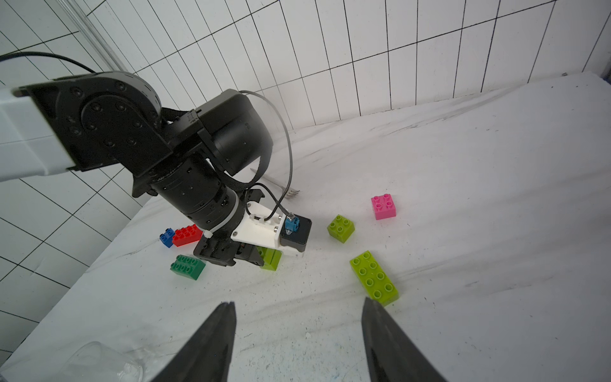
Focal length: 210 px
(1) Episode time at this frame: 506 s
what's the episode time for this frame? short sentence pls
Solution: The episode time at this frame is 506 s.
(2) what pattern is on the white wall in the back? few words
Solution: grid of dark lines
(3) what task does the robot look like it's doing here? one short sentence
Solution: A robot arm seems to be handling toy bricks on a table.
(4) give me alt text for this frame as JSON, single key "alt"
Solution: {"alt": "A black and white robot arm over a pale surface scattered with colorful toy bricks, seen from a gripper camera"}
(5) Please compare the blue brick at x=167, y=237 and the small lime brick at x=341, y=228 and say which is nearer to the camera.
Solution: small lime brick
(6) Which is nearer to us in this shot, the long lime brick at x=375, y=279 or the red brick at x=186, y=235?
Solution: long lime brick
